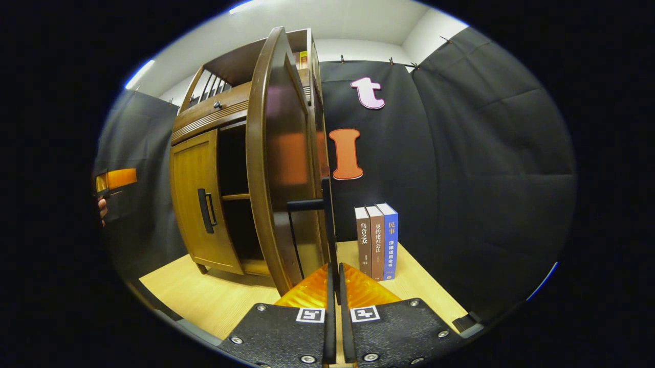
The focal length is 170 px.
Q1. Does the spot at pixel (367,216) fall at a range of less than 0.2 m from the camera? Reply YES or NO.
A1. NO

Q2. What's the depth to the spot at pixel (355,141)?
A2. 0.837 m

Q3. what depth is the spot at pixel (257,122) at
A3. 0.113 m

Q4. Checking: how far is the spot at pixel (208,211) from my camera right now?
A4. 0.358 m

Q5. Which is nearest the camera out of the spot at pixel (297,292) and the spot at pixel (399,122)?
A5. the spot at pixel (297,292)

